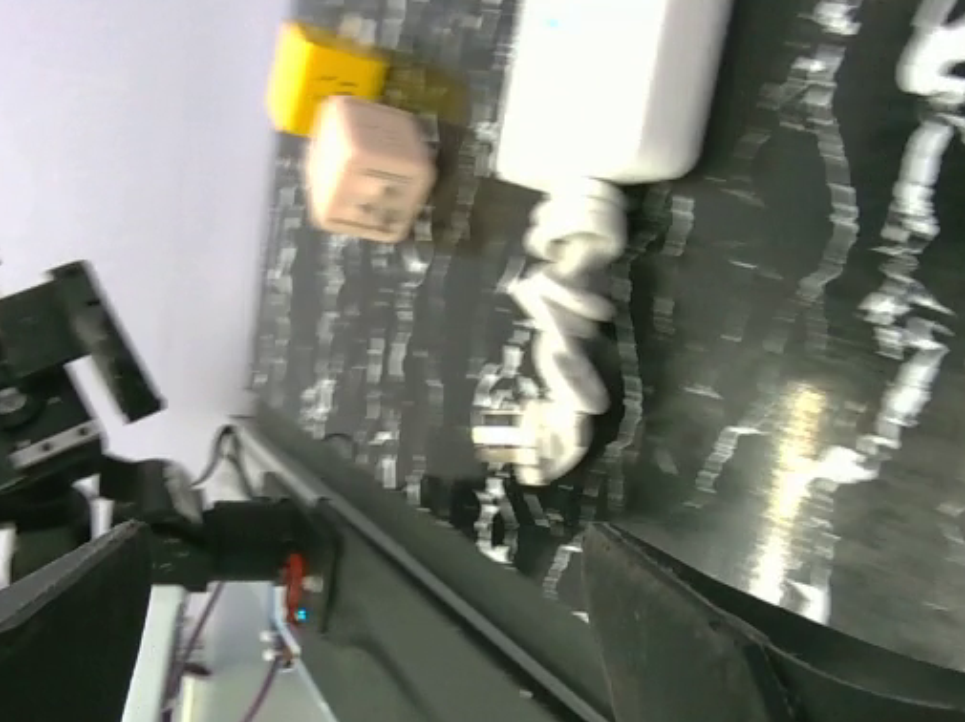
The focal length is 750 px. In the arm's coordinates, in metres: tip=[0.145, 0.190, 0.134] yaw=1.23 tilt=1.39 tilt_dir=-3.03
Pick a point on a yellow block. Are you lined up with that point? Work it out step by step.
Yellow block: at (318, 63)
Spot straight below the gripper: (810, 549)
Gap right in the image ≈ -0.263 m
Gap up in the image ≈ 0.332 m
Image right, in the arm's axes = (cos(yaw), sin(yaw)) = (cos(1.23), sin(1.23)) = (0.334, 0.942)
Image up, in the arm's axes = (-sin(yaw), cos(yaw)) = (-0.942, 0.334)
Move = gap right × image right + gap up × image up = -0.263 × (0.334, 0.942) + 0.332 × (-0.942, 0.334) = (-0.401, -0.137) m
Goal = tip + move = (0.145, 0.190) + (-0.401, -0.137) = (-0.256, 0.053) m
Length of the move = √((-0.401)² + (-0.137)²) = 0.424 m
Lined up (within 0.02 m)? 0.424 ≥ 0.02, so no
